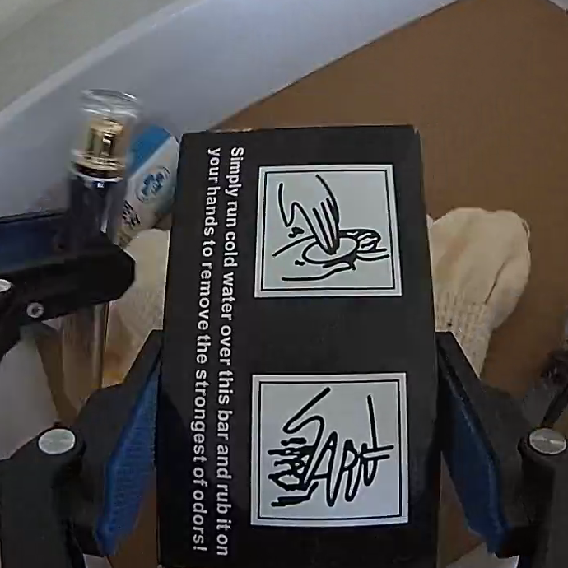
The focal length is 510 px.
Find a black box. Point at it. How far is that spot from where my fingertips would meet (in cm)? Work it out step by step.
Where the fingertips would meet: pixel (301, 351), depth ≈ 12.9 cm
Black box: pixel (296, 346), depth ≈ 10.8 cm
Forward = object depth − fingertip depth = 10.8 − 12.9 = -2.1 cm
Right of the fingertips ≈ -0.1 cm
Down from the fingertips ≈ -0.7 cm
Distance = √(forward² + right² + down²) = √((-2.1)² + (-0.1)² + (-0.7)²) = 2.2 cm
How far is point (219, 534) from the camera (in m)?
0.09
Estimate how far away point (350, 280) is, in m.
0.11
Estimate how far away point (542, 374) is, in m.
0.21
